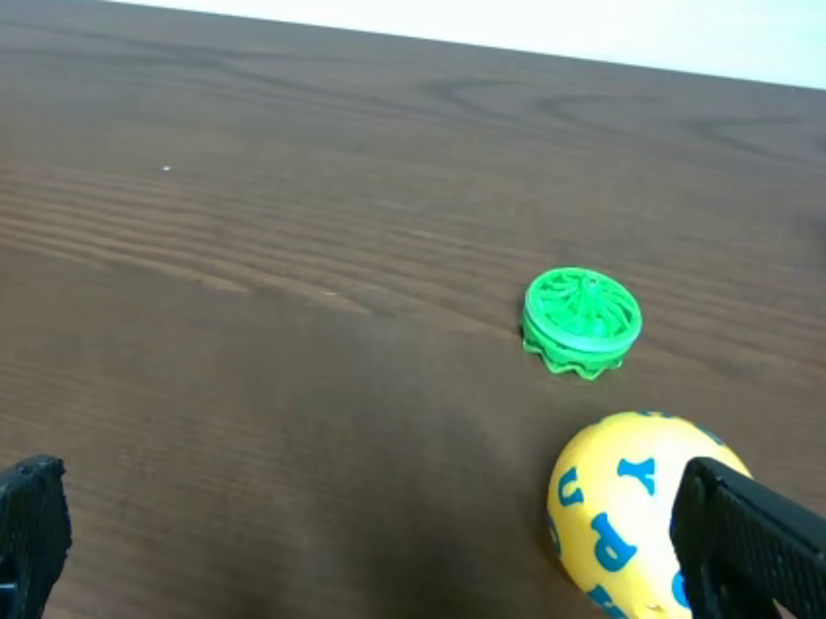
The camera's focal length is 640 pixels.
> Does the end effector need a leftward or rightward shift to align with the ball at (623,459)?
right
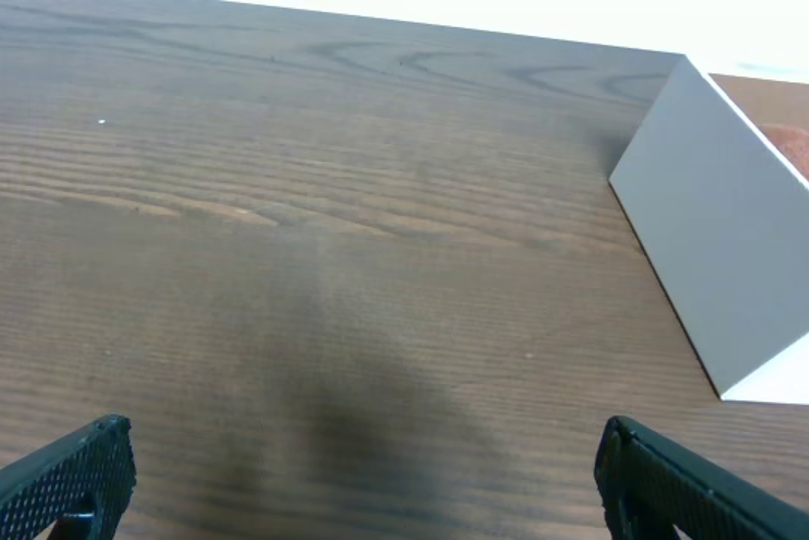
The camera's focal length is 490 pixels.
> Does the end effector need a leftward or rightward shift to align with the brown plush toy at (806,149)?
right
